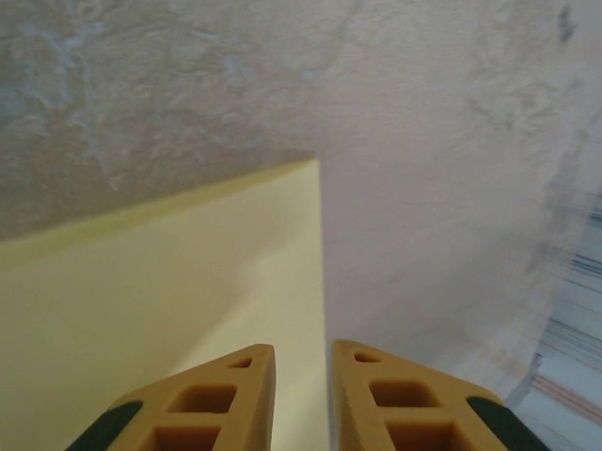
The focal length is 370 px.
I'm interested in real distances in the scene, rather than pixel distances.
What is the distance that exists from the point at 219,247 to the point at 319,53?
0.066 meters

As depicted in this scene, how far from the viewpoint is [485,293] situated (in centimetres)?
29.7

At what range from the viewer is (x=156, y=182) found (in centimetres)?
9.1

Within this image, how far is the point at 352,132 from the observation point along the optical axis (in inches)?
5.18

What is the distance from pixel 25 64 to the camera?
0.068 meters

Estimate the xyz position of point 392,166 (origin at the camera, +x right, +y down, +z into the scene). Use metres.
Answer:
(0.040, -0.024, 0.154)

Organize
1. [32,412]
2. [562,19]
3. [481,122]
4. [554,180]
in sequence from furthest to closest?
[554,180] → [562,19] → [481,122] → [32,412]

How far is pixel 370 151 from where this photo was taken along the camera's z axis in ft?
0.465

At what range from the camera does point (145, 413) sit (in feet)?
0.199

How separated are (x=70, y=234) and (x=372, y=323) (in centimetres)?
14.8

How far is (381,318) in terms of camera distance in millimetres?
193

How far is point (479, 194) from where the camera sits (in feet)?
0.732

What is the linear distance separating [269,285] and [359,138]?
63 mm

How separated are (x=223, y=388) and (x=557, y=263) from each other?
509mm

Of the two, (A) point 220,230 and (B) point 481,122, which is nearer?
(A) point 220,230

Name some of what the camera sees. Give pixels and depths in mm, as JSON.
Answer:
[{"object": "paper", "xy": [160, 301], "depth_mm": 103}]

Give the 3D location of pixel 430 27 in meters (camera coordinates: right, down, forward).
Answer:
(0.052, -0.076, 0.141)

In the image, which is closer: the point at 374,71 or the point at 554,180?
the point at 374,71
